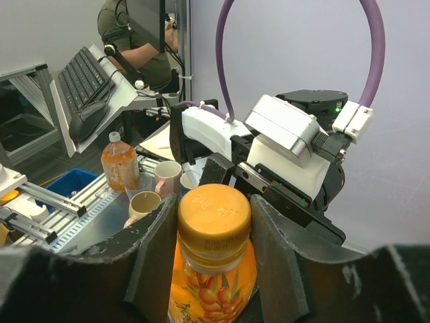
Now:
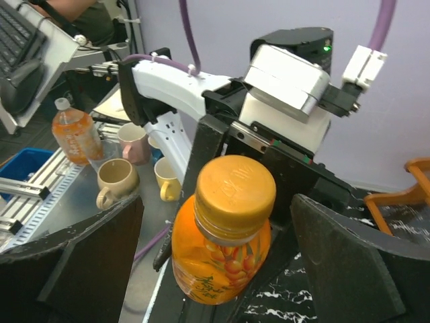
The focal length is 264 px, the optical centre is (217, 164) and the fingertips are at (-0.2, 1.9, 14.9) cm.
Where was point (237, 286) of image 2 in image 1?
[215, 321]
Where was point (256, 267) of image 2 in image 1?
[234, 303]
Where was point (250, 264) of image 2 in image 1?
[225, 297]
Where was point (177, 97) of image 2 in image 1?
[212, 140]
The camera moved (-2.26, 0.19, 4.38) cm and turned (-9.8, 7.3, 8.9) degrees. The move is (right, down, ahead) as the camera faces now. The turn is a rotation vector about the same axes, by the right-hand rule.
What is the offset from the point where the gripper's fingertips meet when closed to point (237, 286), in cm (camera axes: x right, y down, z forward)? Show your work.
Match in image 1: (215, 321)
Lens distortion: small
With the camera's turn undone = (215, 321) rotated by (9.8, -7.3, -8.9) degrees = (202, 267)
Shift in x = 202 - 237 = -35 px
Pixels from centre = 202 - 217 = -15 px
Depth = (focal length * move right - pixels from centre * move ahead) / shift = (264 * (-2.26) - (-15) * 4.38) / (-35) = (-596.64 - (-65.7)) / (-35) = -530.94 / (-35) = 15.2 cm
Right of the camera = (x - centre x) * depth / focal length = (237 - 217) * 15.2 / 264 = 1.2 cm
Down from the camera = (y - centre y) * depth / focal length = (286 - 164) * 15.2 / 264 = 7.0 cm
From the fingertips = (right, down, depth) - fingertips = (1.2, 7.0, 15.2) - (-0.2, 1.9, 14.9) = (1.4, 5.1, 0.3) cm
Between the fingers? no
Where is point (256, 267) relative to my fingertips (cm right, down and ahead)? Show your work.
Match in image 1: (234, 303)
Lens distortion: small
With the camera's turn undone = (234, 303) rotated by (9.8, -7.3, -8.9) degrees = (217, 248)
Shift in x = 217 - 256 = -39 px
Pixels from centre = 217 - 217 = 0 px
Depth = (focal length * move right - pixels from centre * move ahead) / shift = (264 * (-2.26) - 0 * 4.38) / (-39) = (-596.64 - 0) / (-39) = -596.64 / (-39) = 15.3 cm
Right of the camera = (x - centre x) * depth / focal length = (256 - 217) * 15.3 / 264 = 2.3 cm
Down from the camera = (y - centre y) * depth / focal length = (267 - 164) * 15.3 / 264 = 6.0 cm
From the fingertips = (right, down, depth) - fingertips = (2.3, 6.0, 15.3) - (-0.2, 1.9, 14.9) = (2.5, 4.1, 0.4) cm
Between the fingers? no
